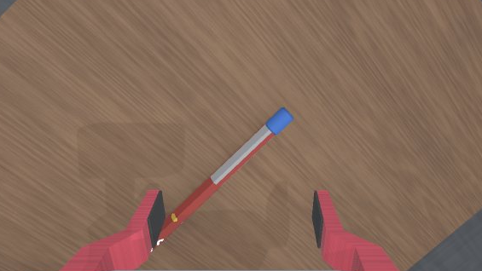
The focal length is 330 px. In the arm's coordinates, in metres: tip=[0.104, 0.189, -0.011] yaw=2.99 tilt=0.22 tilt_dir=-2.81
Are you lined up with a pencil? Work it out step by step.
Pencil: pixel (225, 172)
Going straight down, the gripper lands at: (231, 174)
Offset right in the image ≈ -0.003 m
Offset up in the image ≈ 0.002 m
Image right, in the arm's axes = (cos(yaw), sin(yaw)) = (cos(2.99), sin(2.99)) = (-0.989, 0.151)
Image up, in the arm's axes = (-sin(yaw), cos(yaw)) = (-0.151, -0.989)
Move = offset right × image right + offset up × image up = -0.003 × (-0.989, 0.151) + 0.002 × (-0.151, -0.989) = (0.003, -0.002) m
New position = tip + move = (0.104, 0.189) + (0.003, -0.002) = (0.107, 0.187) m
Distance to move = √(0.003² + (-0.002)²) = 0.004 m
Lined up (within 0.02 m)? 0.004 < 0.02, so yes
